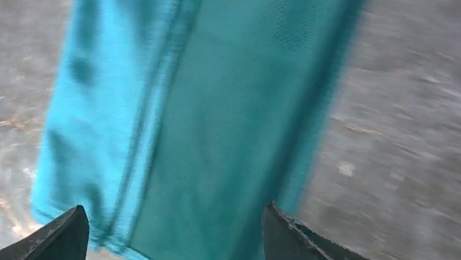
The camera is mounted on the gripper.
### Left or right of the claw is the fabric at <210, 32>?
right

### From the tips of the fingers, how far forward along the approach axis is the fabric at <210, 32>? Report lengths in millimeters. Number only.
100

